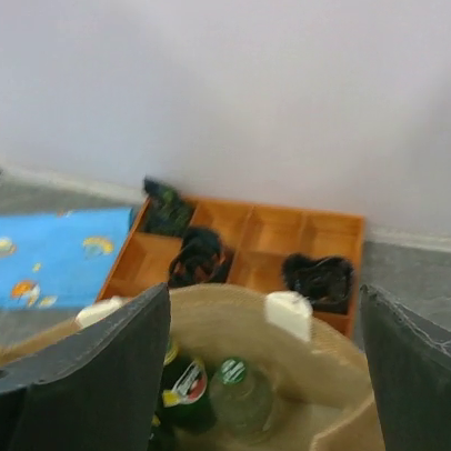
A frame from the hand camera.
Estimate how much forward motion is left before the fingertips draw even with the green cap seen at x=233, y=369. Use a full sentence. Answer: The along-axis distance from the fingertips to the green cap seen at x=233, y=369 works out to 3.1 in.
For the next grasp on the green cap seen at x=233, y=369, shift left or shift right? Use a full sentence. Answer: Horizontally, the green cap seen at x=233, y=369 is offset from the gripper to the left.
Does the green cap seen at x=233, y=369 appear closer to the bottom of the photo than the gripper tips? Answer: Yes.
